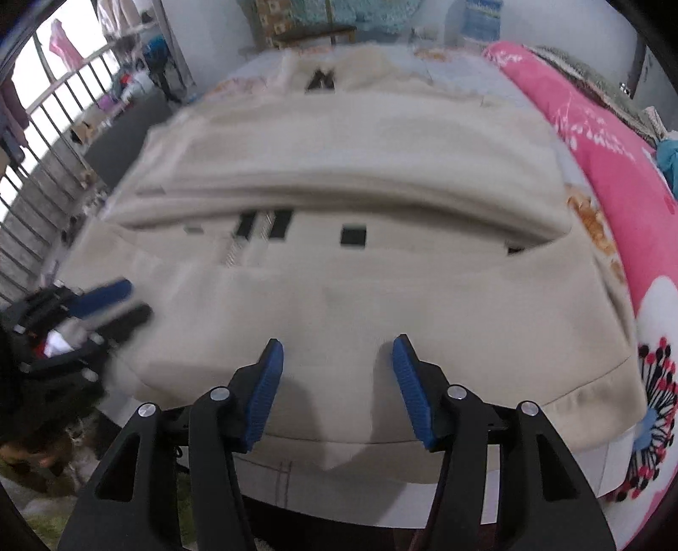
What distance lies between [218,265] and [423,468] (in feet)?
0.55

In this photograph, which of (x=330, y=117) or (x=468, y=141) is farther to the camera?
(x=330, y=117)

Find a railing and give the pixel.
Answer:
(43,169)

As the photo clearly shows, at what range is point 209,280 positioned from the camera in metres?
0.15

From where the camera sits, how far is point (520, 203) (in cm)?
13.5

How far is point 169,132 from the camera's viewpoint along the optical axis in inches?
9.69

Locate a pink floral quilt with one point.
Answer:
(614,169)

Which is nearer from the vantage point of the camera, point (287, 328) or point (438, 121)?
point (287, 328)

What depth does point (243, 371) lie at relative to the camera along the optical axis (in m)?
0.09

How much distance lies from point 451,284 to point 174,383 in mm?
165

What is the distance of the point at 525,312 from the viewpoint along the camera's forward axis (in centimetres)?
11.8

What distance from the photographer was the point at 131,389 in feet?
0.40

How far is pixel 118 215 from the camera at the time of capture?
0.624ft

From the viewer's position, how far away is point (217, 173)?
186mm

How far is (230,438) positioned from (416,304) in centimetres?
10.6

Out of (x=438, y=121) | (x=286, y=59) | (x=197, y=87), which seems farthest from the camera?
(x=197, y=87)

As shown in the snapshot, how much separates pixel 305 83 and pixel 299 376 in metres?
0.33

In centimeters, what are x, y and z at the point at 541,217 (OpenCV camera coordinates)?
(13.4, -4.1, 12.8)

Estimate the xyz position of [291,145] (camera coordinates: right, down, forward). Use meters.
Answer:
(-0.038, -0.116, 0.201)
